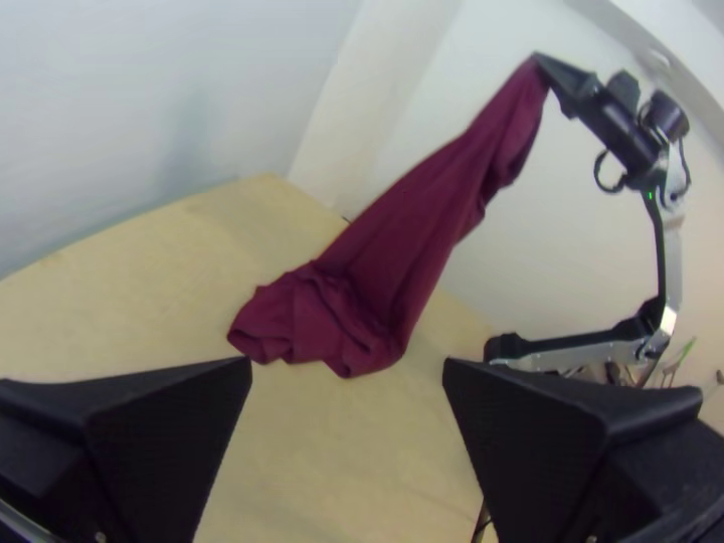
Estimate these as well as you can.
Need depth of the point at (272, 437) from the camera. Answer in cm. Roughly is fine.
Approximately 38 cm
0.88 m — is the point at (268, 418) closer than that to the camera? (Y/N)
Y
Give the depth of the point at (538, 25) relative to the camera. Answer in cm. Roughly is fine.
Approximately 130 cm
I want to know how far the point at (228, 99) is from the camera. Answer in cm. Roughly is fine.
Approximately 71 cm
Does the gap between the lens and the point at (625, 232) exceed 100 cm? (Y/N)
Y
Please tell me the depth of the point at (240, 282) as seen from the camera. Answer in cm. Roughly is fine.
Approximately 55 cm
